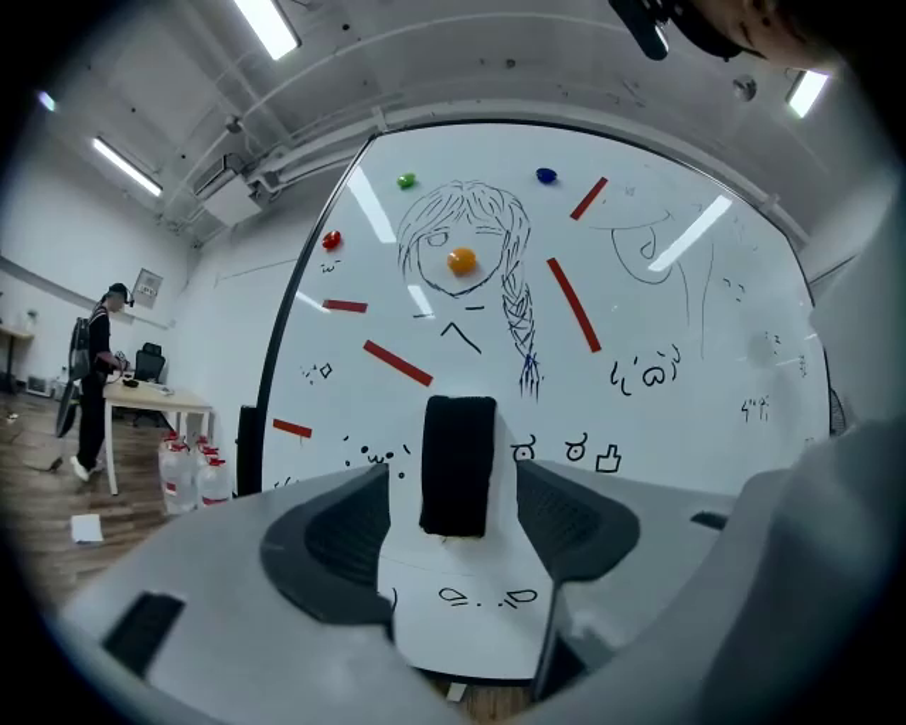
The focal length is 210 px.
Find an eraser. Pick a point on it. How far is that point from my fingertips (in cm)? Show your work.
Where the fingertips would meet: pixel (468, 459), depth ≈ 11.0 cm
Eraser: pixel (459, 465), depth ≈ 14.6 cm
Ahead = object depth - fingertip depth = 14.6 - 11.0 = 3.6 cm
Right of the fingertips ≈ -0.4 cm
Down from the fingertips ≈ 2.2 cm
Straight-line distance = √(ahead² + right² + down²) = √(3.6² + (-0.4)² + 2.2²) = 4.2 cm
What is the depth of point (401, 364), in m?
0.20
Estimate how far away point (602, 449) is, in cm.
15.9
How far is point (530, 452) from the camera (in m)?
0.17
